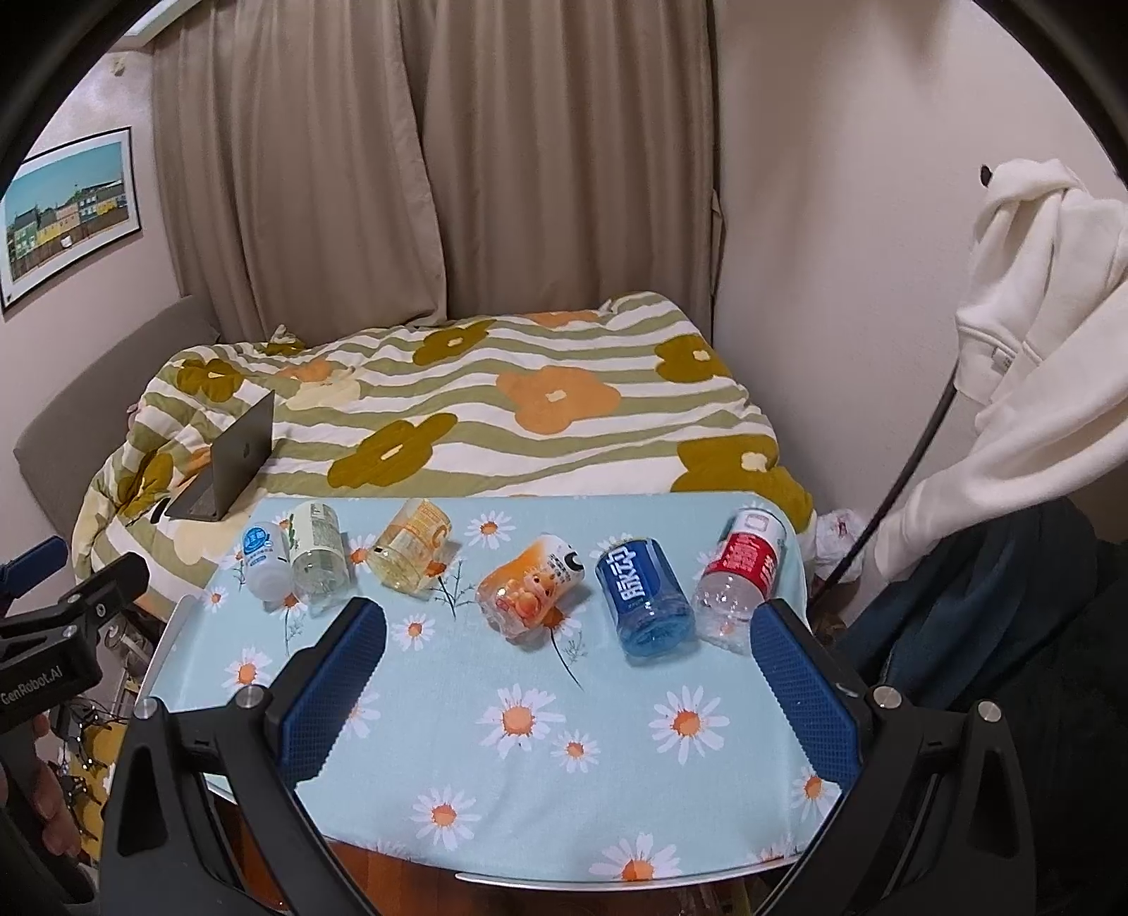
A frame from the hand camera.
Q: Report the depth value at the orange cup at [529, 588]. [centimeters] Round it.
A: 35cm
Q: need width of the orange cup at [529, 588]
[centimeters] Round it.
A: 6cm
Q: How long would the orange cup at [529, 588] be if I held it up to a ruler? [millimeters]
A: 97mm
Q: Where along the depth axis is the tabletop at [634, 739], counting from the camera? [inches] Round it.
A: 12in
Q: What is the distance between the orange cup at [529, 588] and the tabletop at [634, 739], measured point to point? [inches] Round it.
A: 6in
